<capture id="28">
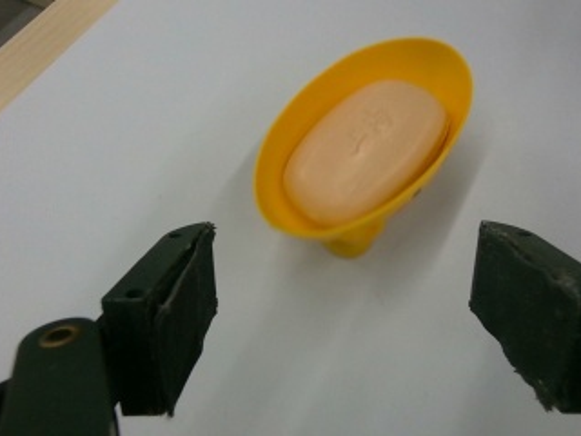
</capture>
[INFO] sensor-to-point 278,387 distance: 0.195 meters
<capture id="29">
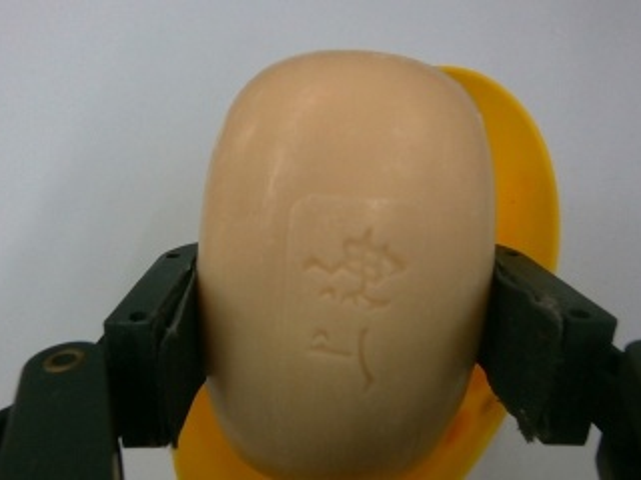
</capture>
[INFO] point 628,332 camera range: 0.157 meters
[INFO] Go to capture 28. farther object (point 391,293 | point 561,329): point 391,293
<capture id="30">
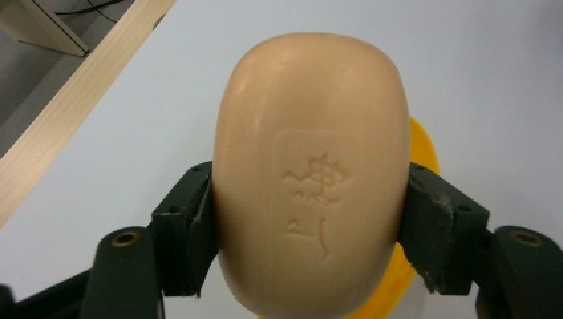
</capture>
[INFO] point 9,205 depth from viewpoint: 0.285 meters
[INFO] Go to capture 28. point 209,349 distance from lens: 0.208 meters
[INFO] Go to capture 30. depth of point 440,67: 0.245 meters
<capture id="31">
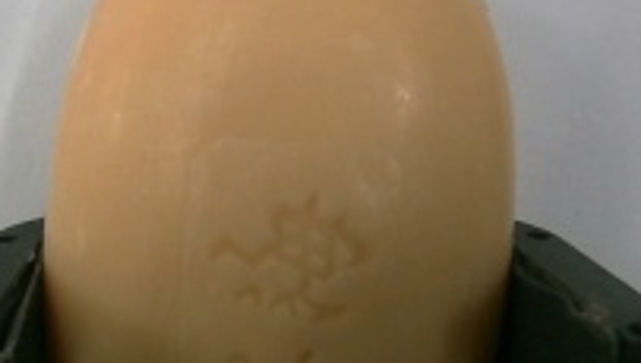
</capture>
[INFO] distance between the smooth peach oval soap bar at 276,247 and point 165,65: 0.023 meters
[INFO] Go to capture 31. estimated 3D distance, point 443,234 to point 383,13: 0.025 meters
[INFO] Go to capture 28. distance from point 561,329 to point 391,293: 0.144 meters
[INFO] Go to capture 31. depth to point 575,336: 0.079 meters
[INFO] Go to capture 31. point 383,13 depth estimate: 0.078 meters
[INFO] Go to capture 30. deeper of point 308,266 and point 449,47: point 449,47
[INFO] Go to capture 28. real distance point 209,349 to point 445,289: 0.128 meters
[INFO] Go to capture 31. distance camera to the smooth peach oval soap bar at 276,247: 0.075 meters
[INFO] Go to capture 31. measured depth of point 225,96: 0.073 meters
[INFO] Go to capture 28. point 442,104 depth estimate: 0.203 meters
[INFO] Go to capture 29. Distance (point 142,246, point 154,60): 0.094 meters
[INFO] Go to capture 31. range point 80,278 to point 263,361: 0.023 meters
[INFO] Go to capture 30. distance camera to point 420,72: 0.246 meters
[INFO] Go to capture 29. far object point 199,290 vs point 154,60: point 154,60
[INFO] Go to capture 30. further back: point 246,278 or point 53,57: point 53,57
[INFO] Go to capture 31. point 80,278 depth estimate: 0.077 meters
